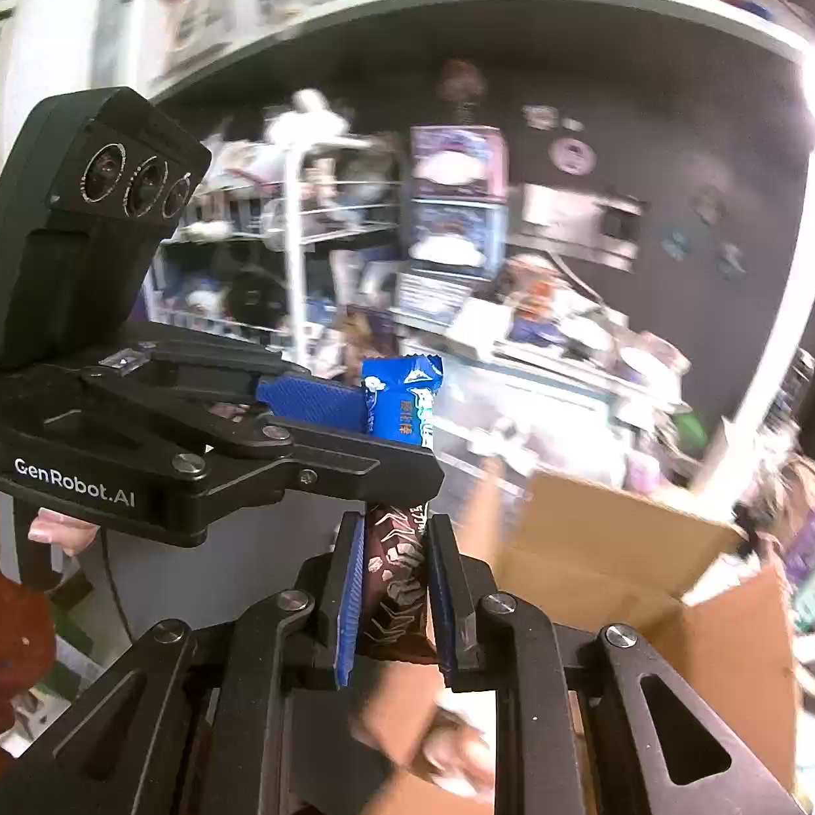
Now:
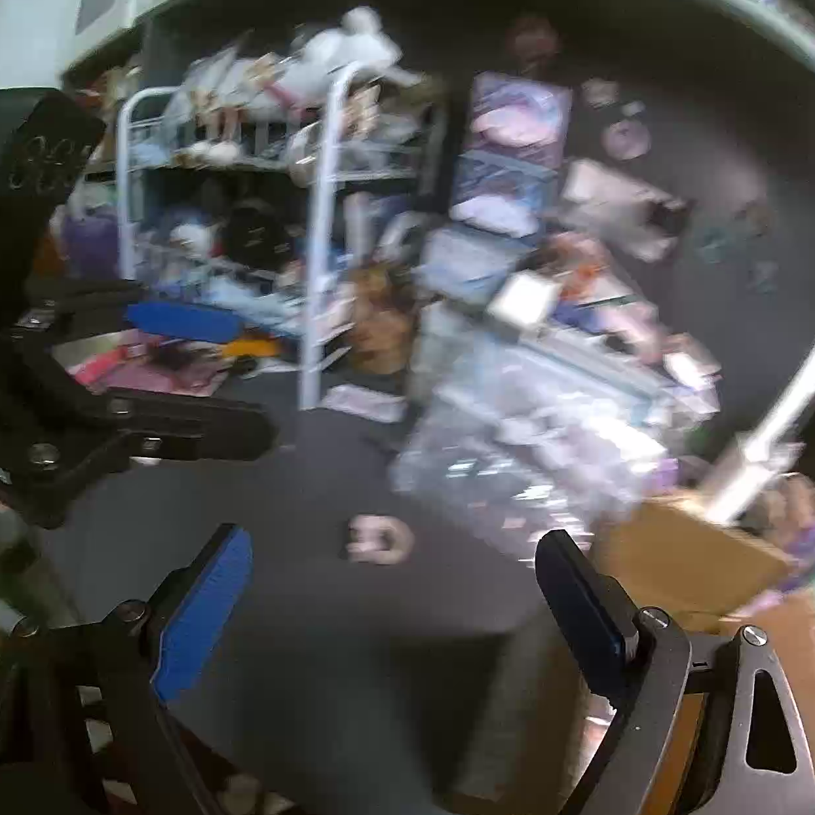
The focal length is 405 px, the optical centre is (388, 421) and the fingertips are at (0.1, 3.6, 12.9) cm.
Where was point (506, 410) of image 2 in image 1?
[472, 424]
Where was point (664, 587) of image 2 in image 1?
[603, 568]
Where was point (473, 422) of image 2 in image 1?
[449, 439]
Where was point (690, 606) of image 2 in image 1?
[636, 588]
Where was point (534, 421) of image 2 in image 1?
[498, 431]
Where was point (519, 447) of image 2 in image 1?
[487, 457]
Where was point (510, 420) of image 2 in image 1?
[477, 433]
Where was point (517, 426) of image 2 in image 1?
[485, 438]
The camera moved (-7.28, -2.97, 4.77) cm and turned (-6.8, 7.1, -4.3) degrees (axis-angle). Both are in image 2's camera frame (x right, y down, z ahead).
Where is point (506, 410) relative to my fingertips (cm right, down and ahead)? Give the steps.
Same point in image 1: (472, 424)
Lens distortion: small
Without the rotation = (472, 424) rotated by (6.8, -7.1, 4.3) degrees = (422, 380)
Disparity in x = 422 - 506 = -84 px
Pixels from centre = 422 - 388 = 34 px
Depth = (focal length × move right - pixels from centre × move ahead) / disparity = (405 × (-7.28) - 34 × 4.77) / (-84) = (-2948.4 - 162.18) / (-84) = -3110.58 / (-84) = 37.0 cm
Right of the camera ≈ 11.1 cm
Down from the camera ≈ -1.0 cm
Offset = (right, down, depth) - fingertips = (11.1, -1.0, 37.0) - (0.1, 3.6, 12.9) = (11.0, -4.6, 24.1) cm
Between the fingers? no
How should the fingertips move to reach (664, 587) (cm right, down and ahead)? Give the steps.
Same point in image 1: (603, 568)
Lens distortion: too large to triangulate
Depth ≈ 18.7 cm
Right of the camera ≈ 16.7 cm
Down from the camera ≈ 10.1 cm
Offset = (right, down, depth) - fingertips = (16.7, 10.1, 18.7) - (0.1, 3.6, 12.9) = (16.6, 6.5, 5.8) cm
Between the fingers? no
